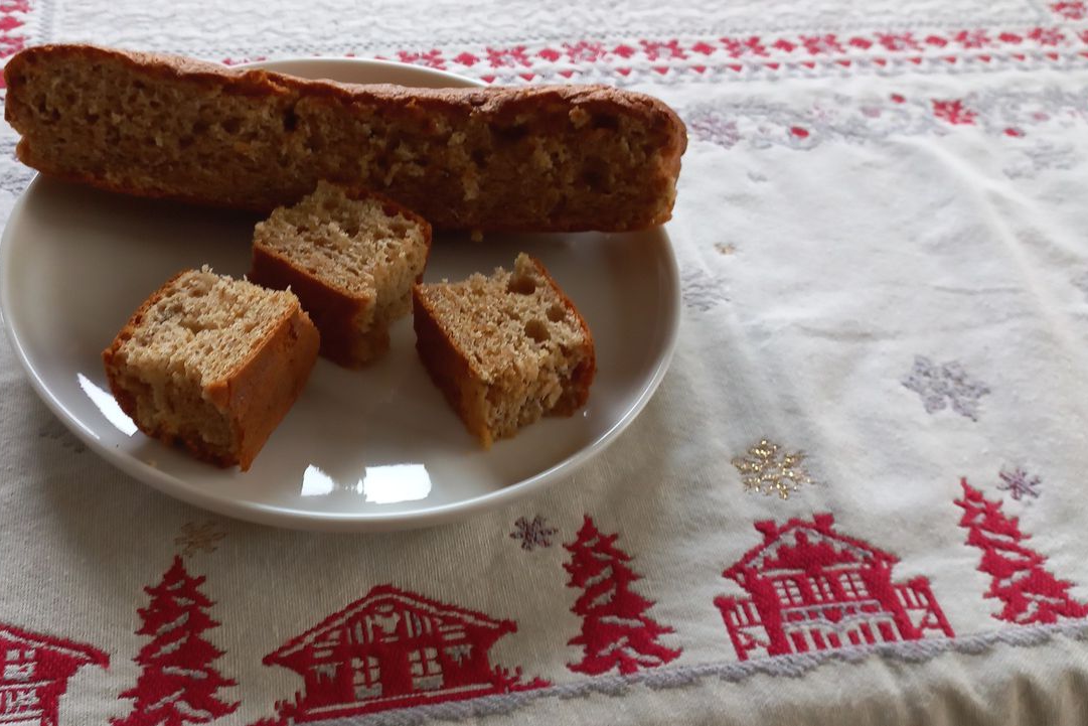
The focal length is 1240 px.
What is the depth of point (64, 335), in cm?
39.3
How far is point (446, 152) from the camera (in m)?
0.419
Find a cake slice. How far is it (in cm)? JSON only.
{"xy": [212, 365], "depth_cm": 35.0}
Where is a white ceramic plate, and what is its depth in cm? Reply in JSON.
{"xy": [338, 413], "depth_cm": 38.2}
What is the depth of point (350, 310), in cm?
38.2
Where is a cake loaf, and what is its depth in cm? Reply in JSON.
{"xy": [347, 142], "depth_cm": 42.1}
